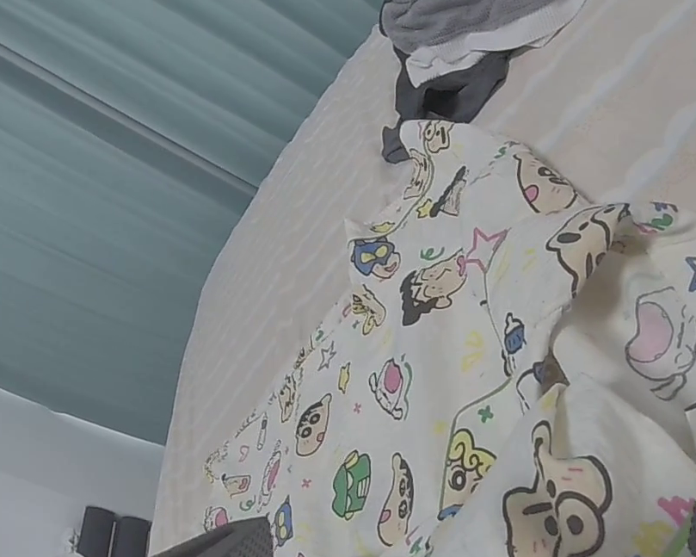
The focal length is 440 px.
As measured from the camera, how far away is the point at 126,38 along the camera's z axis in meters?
1.365

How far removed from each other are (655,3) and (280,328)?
51.6 centimetres

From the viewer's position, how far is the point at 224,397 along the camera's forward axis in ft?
2.298

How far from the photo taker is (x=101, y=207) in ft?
5.559

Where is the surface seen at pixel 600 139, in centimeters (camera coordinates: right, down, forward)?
(13.8, -8.1, 21.8)

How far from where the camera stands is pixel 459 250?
0.943 feet

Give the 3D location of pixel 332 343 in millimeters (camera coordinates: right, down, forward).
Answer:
(-15, 58, 399)

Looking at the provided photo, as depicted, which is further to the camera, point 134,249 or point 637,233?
point 134,249

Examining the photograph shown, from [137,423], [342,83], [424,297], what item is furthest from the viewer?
[137,423]

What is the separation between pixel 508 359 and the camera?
19.2 cm

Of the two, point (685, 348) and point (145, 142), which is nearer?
point (685, 348)

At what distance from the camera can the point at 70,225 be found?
1.714 meters

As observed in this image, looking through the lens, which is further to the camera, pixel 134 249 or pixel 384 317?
pixel 134 249

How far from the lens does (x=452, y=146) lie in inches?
12.76

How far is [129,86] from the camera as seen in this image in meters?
1.455

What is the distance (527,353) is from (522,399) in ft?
0.069

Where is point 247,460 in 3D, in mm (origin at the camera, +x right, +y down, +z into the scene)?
(-119, 200, 488)

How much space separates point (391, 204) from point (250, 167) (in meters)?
1.352

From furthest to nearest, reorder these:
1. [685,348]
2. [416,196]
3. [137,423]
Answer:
1. [137,423]
2. [416,196]
3. [685,348]

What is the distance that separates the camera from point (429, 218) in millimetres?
330

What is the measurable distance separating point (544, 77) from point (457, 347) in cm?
21.6

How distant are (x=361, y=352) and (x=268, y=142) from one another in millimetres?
1416

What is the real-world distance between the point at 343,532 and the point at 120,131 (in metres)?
1.657
